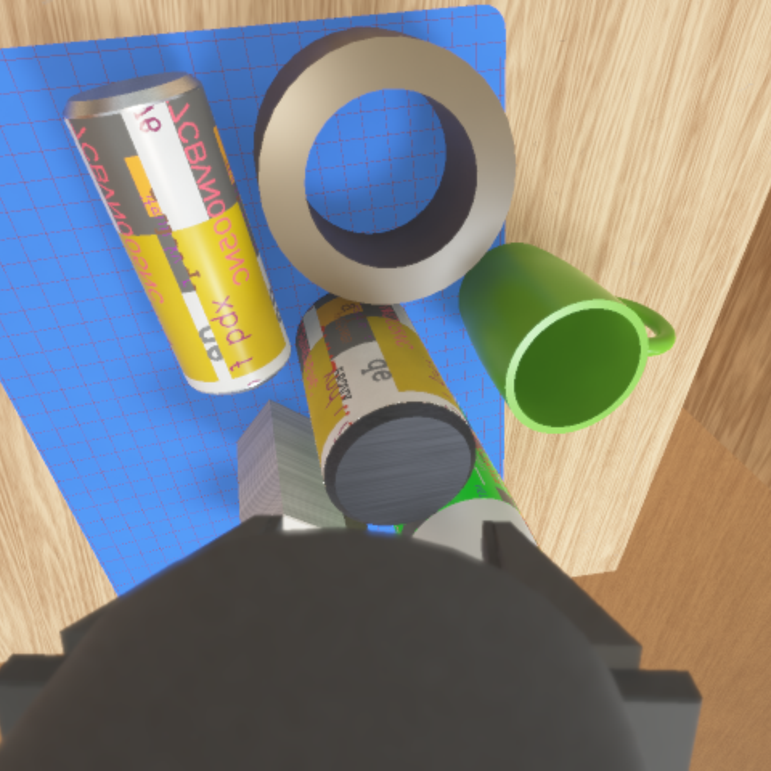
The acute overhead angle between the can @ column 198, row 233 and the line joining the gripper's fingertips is 80°.
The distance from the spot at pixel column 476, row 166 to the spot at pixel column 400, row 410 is 11.5 centimeters.
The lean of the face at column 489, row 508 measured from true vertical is 0°.
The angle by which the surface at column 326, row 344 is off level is 90°.
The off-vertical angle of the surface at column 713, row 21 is 90°.
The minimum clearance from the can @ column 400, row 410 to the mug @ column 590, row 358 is 2.5 centimeters.
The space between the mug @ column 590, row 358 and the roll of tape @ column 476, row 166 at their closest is 2.1 centimeters.
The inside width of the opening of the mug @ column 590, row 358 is 6.6 centimeters.
